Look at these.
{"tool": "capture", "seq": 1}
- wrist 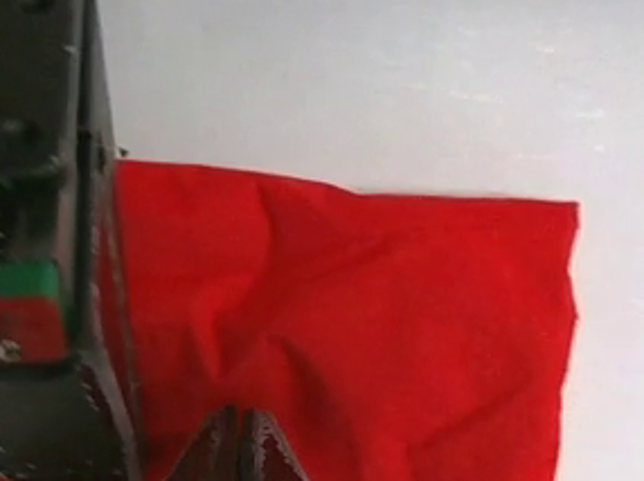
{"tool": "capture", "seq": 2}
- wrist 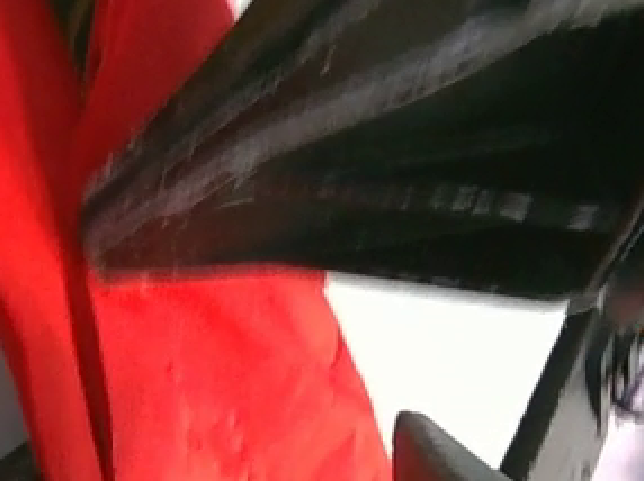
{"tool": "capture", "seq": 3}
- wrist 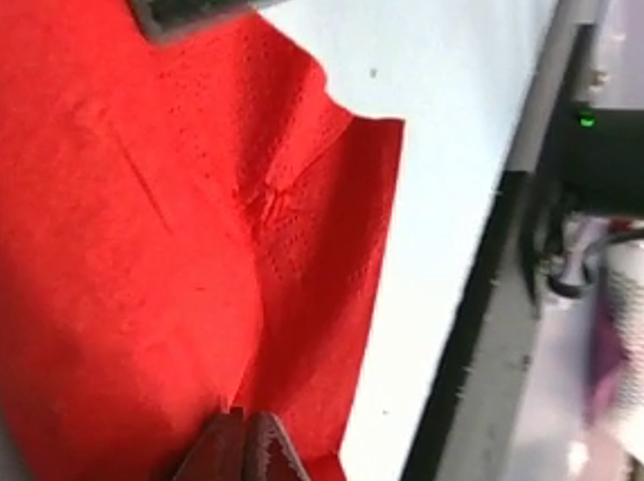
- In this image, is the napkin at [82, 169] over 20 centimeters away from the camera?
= No
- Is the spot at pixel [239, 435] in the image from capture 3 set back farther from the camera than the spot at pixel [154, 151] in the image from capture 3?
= Yes
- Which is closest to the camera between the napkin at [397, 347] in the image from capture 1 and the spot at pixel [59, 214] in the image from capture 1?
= spot at pixel [59, 214] in the image from capture 1
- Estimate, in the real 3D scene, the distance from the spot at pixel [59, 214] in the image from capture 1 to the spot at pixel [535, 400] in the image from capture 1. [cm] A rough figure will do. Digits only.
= 9
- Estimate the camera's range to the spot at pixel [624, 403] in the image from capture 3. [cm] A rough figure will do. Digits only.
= 103
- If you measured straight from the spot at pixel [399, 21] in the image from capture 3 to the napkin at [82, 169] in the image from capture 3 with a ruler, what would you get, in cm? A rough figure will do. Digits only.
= 17
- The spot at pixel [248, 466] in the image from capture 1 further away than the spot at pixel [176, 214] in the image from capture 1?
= No
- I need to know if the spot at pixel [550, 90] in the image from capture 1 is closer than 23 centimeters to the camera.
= Yes
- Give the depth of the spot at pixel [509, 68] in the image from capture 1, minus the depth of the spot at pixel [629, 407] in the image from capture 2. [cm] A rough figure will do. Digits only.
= -43
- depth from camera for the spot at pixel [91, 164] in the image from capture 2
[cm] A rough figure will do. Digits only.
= 14
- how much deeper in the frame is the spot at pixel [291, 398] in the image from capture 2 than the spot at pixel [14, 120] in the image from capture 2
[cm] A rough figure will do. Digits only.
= 6
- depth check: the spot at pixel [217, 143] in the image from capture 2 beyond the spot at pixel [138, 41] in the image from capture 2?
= No
